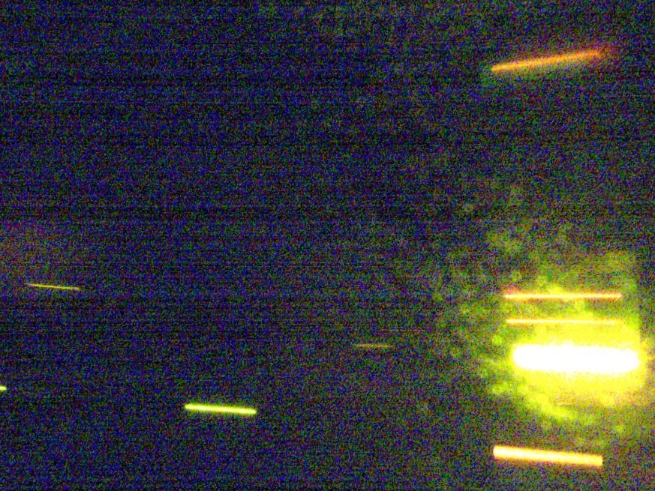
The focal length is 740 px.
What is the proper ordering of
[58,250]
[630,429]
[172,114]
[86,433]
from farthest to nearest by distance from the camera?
[86,433], [58,250], [172,114], [630,429]

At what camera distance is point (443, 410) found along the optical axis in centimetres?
514

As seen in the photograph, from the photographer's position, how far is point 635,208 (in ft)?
15.6

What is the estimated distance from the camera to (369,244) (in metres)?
5.35

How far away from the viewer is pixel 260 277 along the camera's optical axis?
222 inches

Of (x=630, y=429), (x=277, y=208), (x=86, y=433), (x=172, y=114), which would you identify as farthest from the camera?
(x=86, y=433)

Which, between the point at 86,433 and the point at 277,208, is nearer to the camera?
the point at 277,208

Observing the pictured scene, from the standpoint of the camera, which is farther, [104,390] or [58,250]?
[58,250]

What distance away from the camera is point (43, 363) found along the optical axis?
6.83 m

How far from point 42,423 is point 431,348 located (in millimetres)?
5638

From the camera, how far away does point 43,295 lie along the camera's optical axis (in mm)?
6883

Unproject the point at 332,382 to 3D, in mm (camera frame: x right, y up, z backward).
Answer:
(28, -992, -5562)

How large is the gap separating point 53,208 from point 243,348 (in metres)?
2.61

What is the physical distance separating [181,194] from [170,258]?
0.55 m

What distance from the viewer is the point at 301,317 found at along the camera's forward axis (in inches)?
214

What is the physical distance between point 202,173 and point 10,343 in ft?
9.47

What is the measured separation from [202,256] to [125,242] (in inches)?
32.4

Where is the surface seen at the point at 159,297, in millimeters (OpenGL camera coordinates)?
(-1499, -444, -6423)

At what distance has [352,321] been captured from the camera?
17.2ft

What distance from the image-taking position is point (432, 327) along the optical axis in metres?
5.04

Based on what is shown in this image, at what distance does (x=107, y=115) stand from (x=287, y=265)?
8.21 ft

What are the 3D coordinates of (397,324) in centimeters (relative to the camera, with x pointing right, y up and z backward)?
(46, -52, -512)
